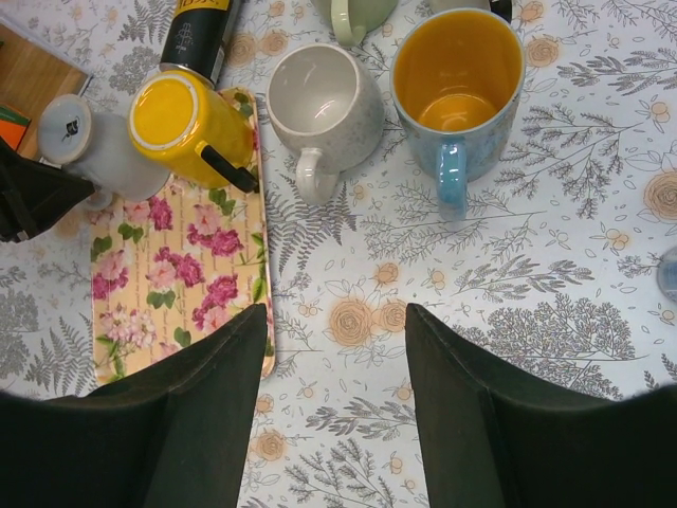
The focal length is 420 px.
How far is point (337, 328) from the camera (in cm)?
38.6
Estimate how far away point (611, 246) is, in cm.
32.9
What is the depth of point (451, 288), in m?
0.362
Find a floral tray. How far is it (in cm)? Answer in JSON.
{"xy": [180, 258], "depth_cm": 43.6}
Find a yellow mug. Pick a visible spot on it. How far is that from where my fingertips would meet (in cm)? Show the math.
Where the fingertips would meet: pixel (335, 312), depth ≈ 14.9 cm
Yellow mug: pixel (184, 127), depth ≈ 34.9 cm
Ahead = object depth − fingertip depth = 34.9 − 14.9 = 20.0 cm
Right of the fingertips ≈ -12.9 cm
Down from the fingertips ≈ -13.0 cm
Distance = √(ahead² + right² + down²) = √(20.0² + (-12.9)² + (-13.0)²) = 27.1 cm
